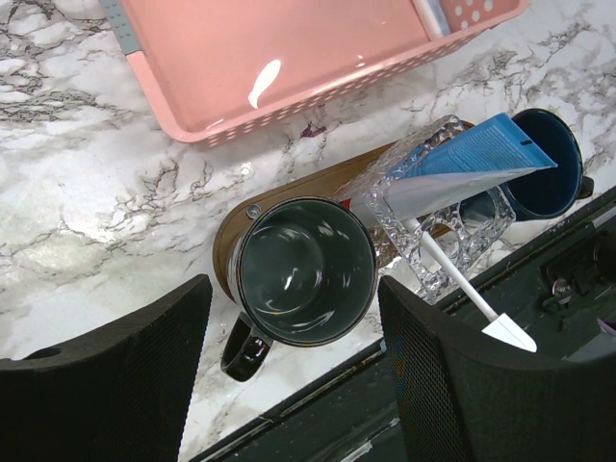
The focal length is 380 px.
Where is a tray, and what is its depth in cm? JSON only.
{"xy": [227, 67], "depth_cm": 33.0}
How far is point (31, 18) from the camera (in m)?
0.285
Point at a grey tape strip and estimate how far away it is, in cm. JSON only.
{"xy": [116, 16], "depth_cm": 22.7}
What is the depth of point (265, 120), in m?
0.295
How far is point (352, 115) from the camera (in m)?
0.370
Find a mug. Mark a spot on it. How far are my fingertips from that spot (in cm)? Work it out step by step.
Where the fingertips would meet: at (294, 283), depth: about 14.9 cm
Mug: at (302, 267), depth: about 30.7 cm
Ahead = object depth - fingertip depth = 30.7 - 14.9 = 15.8 cm
Right of the fingertips: about 0.0 cm
Down from the fingertips: about 0.7 cm
Straight-line distance = sqrt(ahead^2 + right^2 + down^2) = sqrt(15.8^2 + 0.0^2 + 0.7^2) = 15.8 cm
